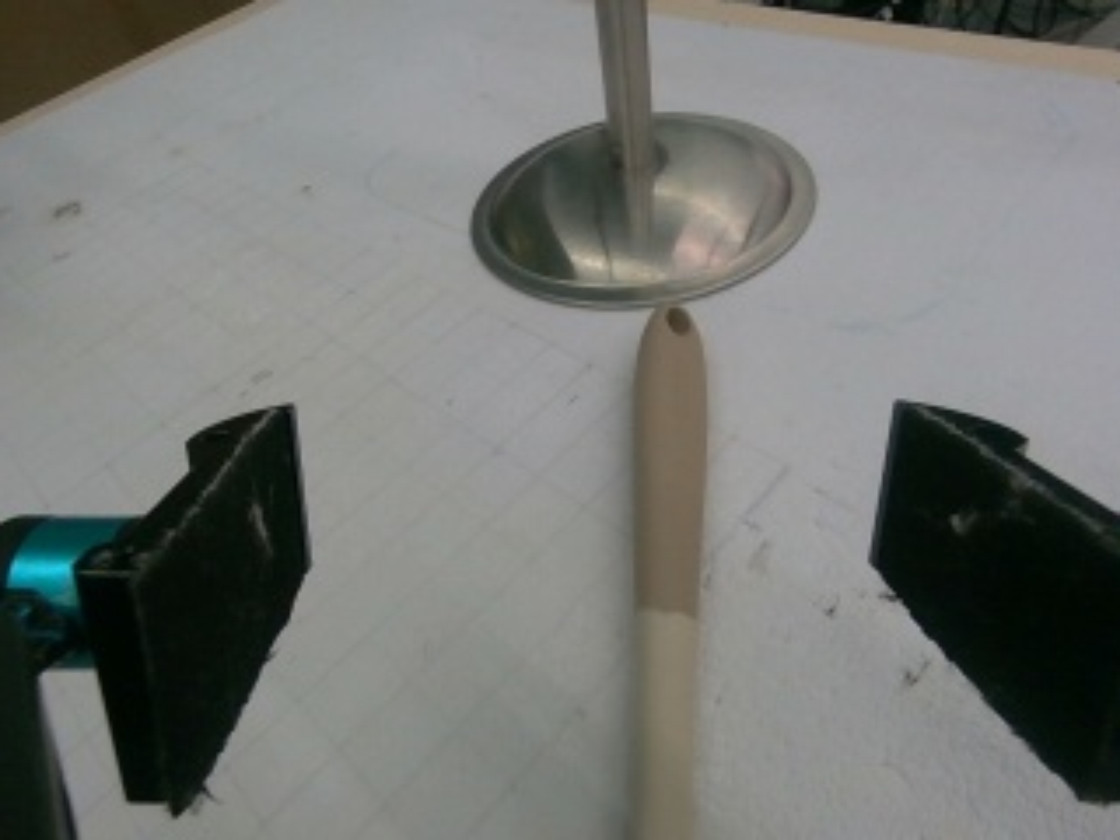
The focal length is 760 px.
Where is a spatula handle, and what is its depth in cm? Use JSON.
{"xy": [670, 456], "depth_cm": 21.9}
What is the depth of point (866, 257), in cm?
28.0
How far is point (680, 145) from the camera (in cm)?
35.2
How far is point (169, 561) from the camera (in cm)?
6.8
